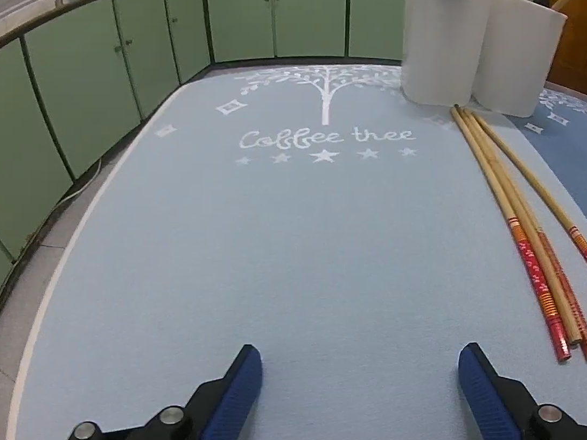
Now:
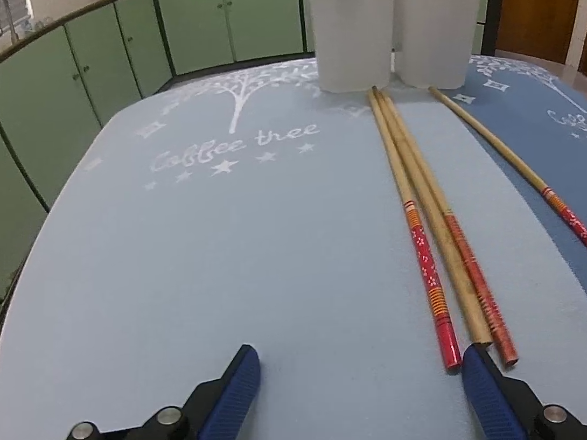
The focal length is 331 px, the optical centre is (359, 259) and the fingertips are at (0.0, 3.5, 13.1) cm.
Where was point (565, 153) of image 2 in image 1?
out of view
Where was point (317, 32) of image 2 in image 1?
[410, 44]
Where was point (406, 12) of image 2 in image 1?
[495, 40]
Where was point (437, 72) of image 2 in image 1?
[511, 100]
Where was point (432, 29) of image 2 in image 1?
[515, 60]
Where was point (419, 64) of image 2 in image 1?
[496, 89]
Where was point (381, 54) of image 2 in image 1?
[467, 75]
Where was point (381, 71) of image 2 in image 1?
[465, 91]
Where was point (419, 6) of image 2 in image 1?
[507, 37]
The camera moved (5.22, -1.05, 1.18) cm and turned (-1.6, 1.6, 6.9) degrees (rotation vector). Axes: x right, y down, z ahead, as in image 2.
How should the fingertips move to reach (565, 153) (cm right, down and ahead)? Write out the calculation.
Same point in image 1: out of view, so can't triangulate
Depth by eye ≈ 21.3 cm
Right of the camera ≈ 16.2 cm
Down from the camera ≈ -8.4 cm
Offset = (right, down, depth) − fingertips = (16.2, -8.4, 21.3) − (0.0, 3.5, 13.1) = (16.2, -11.9, 8.2) cm
Is that point where the fingertips would close? no
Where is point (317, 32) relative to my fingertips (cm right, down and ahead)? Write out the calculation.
Same point in image 1: (410, 44)
Lens distortion: too large to triangulate
Depth by eye ≈ 22.5 cm
Right of the camera ≈ -3.5 cm
Down from the camera ≈ -18.9 cm
Offset = (right, down, depth) − fingertips = (-3.5, -18.9, 22.5) − (0.0, 3.5, 13.1) = (-3.5, -22.4, 9.4) cm
Is that point where the fingertips would close? no
